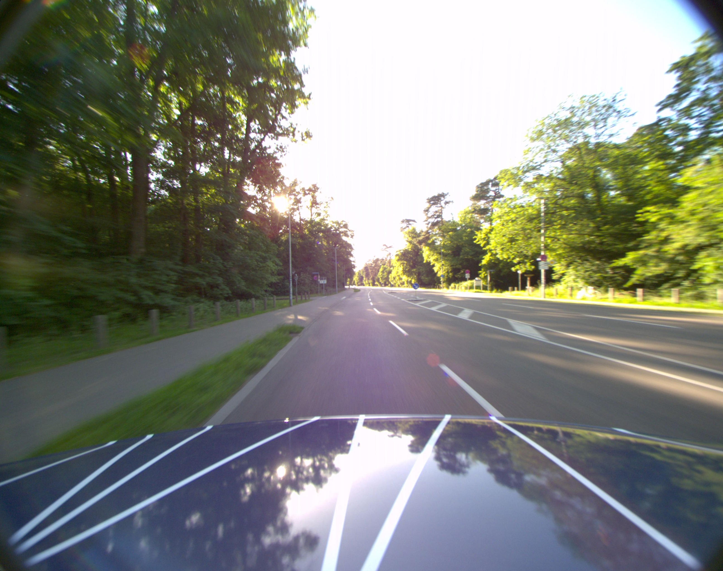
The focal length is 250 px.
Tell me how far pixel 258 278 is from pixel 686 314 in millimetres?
23475

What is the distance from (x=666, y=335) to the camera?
690 cm

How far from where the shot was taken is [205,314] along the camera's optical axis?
40.1 ft

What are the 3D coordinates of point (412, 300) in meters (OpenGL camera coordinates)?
(5.14, -1.20, -26.04)

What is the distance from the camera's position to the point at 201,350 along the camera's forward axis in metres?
6.84

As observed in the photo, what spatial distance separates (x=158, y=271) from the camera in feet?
33.0

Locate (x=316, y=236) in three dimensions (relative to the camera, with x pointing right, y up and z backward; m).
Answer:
(-8.87, 9.95, -48.24)

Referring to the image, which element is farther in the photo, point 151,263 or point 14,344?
point 151,263

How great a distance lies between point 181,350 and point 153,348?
96 cm

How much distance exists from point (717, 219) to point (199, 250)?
89.1ft

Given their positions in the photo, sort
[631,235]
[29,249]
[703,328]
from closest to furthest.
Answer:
[29,249]
[703,328]
[631,235]

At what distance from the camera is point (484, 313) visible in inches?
516

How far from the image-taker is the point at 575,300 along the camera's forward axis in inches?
752

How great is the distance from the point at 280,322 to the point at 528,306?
47.8 ft

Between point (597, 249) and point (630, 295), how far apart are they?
229 inches

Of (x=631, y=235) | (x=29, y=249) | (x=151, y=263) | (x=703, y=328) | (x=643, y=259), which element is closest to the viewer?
(x=29, y=249)

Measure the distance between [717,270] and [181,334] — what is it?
70.0 ft

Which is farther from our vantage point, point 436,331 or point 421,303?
point 421,303

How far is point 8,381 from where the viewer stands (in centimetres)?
461

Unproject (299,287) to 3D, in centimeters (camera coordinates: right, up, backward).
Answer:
(-1017, 16, -4109)

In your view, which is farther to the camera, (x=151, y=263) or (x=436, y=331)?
(x=151, y=263)

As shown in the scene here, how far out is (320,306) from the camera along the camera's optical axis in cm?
2012

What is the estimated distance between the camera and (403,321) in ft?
37.9
